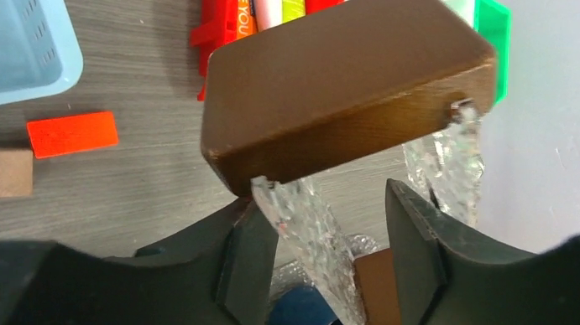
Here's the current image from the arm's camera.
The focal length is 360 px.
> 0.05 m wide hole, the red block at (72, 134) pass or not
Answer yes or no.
yes
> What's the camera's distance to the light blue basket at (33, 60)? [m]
Around 0.25 m.
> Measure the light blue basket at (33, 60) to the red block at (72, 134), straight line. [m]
Roughly 0.06 m in a straight line.
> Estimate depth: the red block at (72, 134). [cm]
Maybe 25 cm.
